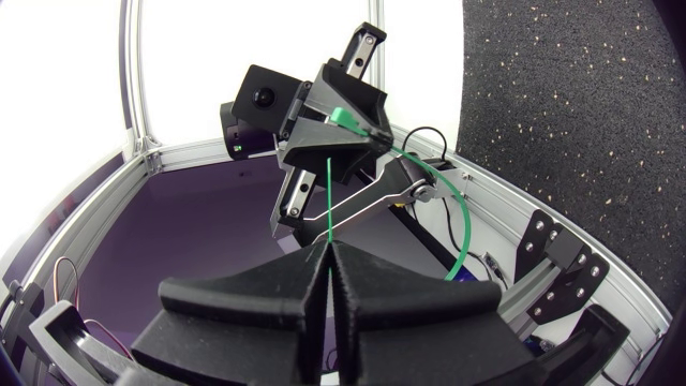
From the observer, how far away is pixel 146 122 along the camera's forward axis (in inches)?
22.36

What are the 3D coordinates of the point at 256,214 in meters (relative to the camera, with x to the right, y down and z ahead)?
(-0.694, 0.311, 2.134)

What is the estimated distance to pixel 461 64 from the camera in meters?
0.40

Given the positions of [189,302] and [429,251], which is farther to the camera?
[429,251]

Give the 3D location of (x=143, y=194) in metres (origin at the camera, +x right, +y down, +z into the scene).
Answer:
(-2.299, 0.166, 2.294)

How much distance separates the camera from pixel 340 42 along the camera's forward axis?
66.0 cm

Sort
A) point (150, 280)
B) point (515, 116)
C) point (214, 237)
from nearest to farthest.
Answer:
point (515, 116), point (150, 280), point (214, 237)

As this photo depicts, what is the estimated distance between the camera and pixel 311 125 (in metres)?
0.13

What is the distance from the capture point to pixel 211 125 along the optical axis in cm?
65.1

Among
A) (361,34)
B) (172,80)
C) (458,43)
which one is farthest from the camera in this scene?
(172,80)

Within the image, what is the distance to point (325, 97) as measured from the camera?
126 mm

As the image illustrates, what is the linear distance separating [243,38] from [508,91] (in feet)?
2.16

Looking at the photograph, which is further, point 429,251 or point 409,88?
point 429,251

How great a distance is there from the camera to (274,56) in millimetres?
626

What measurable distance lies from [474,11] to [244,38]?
584mm

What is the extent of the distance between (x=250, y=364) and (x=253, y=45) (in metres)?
0.73

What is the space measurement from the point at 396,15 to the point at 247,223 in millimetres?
1917

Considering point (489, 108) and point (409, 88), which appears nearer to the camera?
point (489, 108)

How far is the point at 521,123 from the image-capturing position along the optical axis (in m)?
0.29

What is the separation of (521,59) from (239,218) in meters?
2.21

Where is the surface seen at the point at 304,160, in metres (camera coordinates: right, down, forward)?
(-0.018, -0.013, 0.153)

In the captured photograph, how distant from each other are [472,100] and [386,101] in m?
0.36

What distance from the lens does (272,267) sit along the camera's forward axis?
2.56 inches
